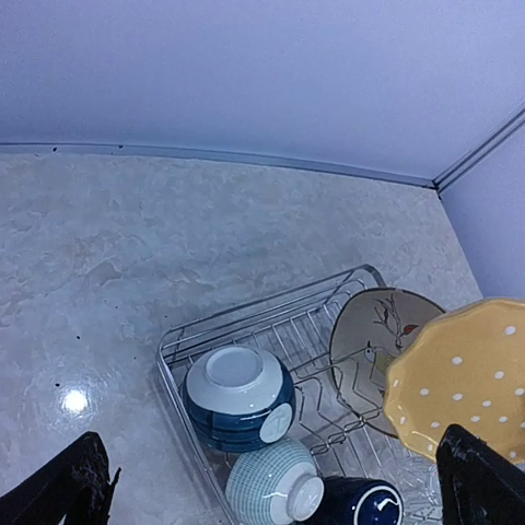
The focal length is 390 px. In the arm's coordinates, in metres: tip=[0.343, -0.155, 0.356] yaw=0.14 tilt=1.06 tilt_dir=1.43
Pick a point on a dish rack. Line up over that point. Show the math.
Dish rack: pixel (289, 323)
Where the gripper would land: (128, 461)
Error right in the picture ~ 0.199 m
Error up in the picture ~ 0.197 m
Picture right, in the arm's axes = (cos(yaw), sin(yaw)) = (cos(0.14), sin(0.14)) = (0.990, 0.140)
Picture up, in the arm's axes = (-sin(yaw), cos(yaw)) = (-0.140, 0.990)
Move = error right * picture right + error up * picture up = 0.199 * (0.990, 0.140) + 0.197 * (-0.140, 0.990) = (0.169, 0.223) m
Goal = tip + move = (0.343, -0.155) + (0.169, 0.223) = (0.512, 0.068) m
Distance to move = sqrt(0.169**2 + 0.223**2) = 0.280 m
Lined up already (within 0.02 m)? 0.280 >= 0.02, so no
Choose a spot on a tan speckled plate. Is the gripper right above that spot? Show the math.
Tan speckled plate: pixel (476, 369)
Where the gripper would land: (128, 461)
Error right in the picture ~ 0.224 m
Error up in the picture ~ 0.059 m
Picture right, in the arm's axes = (cos(yaw), sin(yaw)) = (cos(0.14), sin(0.14)) = (0.990, 0.140)
Picture up, in the arm's axes = (-sin(yaw), cos(yaw)) = (-0.140, 0.990)
Move = error right * picture right + error up * picture up = 0.224 * (0.990, 0.140) + 0.059 * (-0.140, 0.990) = (0.214, 0.090) m
Goal = tip + move = (0.343, -0.155) + (0.214, 0.090) = (0.557, -0.065) m
Distance to move = sqrt(0.214**2 + 0.090**2) = 0.232 m
Lined up (within 0.02 m)? 0.232 >= 0.02, so no
